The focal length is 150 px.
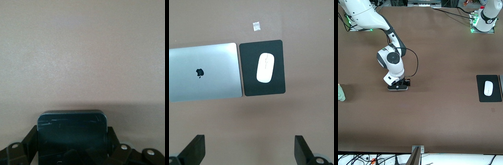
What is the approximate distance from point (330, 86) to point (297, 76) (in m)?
0.135

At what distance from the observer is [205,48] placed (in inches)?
23.07

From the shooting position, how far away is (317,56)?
21.93 inches

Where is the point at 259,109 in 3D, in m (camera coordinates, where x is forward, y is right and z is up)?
(0.623, 0.032, -0.110)

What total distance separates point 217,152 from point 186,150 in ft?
2.052

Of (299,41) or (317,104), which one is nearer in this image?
(299,41)

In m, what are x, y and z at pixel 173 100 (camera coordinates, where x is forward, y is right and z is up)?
(0.647, -0.321, -0.074)

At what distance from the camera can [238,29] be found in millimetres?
564

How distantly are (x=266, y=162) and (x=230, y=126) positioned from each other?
0.755 feet

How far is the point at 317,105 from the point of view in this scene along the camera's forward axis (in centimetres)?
59.7

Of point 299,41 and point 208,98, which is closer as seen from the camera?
point 299,41

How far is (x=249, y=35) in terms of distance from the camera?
56.5 centimetres

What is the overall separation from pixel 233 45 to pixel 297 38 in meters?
0.239

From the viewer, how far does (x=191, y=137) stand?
68.0 centimetres

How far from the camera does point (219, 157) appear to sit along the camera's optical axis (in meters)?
0.690

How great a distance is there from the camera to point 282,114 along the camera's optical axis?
61.9 centimetres

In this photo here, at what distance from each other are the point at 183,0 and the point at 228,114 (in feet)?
1.523

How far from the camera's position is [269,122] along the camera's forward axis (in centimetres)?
63.1

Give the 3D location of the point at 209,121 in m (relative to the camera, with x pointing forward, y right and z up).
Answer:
(0.656, -0.178, -0.165)

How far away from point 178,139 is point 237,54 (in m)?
0.461

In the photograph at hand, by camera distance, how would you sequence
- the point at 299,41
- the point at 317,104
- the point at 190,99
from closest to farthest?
the point at 299,41 → the point at 317,104 → the point at 190,99

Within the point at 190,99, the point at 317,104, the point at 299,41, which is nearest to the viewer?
the point at 299,41

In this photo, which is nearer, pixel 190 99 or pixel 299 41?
pixel 299 41
